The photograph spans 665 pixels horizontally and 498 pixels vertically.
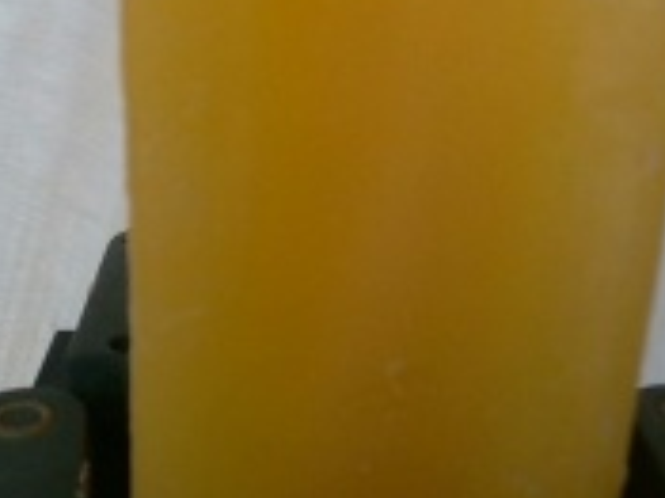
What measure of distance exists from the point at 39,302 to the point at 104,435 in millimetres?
67

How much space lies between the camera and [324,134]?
0.05 meters

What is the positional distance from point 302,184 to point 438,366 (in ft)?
0.05

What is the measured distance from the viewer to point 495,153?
5.3 centimetres

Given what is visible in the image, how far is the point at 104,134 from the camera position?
13.4cm

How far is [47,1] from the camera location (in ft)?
0.42

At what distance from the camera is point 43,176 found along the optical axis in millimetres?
135

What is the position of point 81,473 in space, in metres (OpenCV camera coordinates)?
(-0.021, 0.019, 0.069)

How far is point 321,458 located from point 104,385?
3.1 cm

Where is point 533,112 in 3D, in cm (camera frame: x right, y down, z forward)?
(1.2, -0.8, 5.2)

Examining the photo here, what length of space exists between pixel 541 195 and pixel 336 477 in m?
0.02

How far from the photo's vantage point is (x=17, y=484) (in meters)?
0.07

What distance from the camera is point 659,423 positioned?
0.250 feet

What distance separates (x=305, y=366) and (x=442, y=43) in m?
0.02

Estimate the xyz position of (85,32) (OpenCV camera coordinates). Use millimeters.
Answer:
(-41, -36, 131)

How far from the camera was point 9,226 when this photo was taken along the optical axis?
136 mm

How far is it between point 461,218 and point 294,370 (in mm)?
15

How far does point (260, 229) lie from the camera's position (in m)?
0.05
